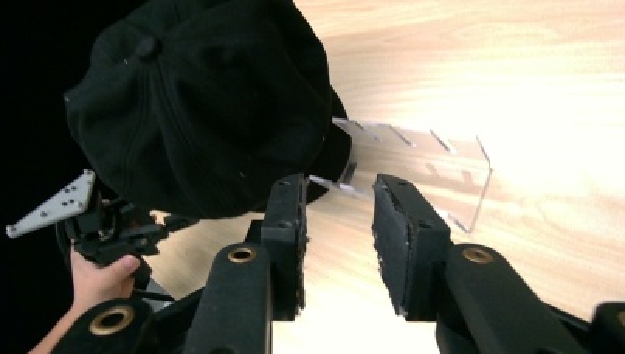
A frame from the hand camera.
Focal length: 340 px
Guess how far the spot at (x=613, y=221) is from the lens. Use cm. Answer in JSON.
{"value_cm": 24.8}
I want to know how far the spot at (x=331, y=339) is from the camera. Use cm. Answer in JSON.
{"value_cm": 34.4}
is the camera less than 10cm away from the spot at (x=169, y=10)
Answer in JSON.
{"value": false}
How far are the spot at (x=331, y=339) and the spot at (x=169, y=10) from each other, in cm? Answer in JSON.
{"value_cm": 32.7}
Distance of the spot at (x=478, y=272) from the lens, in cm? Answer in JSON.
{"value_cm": 6.6}
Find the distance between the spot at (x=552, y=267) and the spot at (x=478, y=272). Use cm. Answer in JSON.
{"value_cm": 25.2}
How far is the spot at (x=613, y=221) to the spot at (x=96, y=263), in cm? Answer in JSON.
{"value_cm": 48.4}
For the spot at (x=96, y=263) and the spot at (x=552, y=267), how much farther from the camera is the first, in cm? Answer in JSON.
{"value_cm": 11.3}
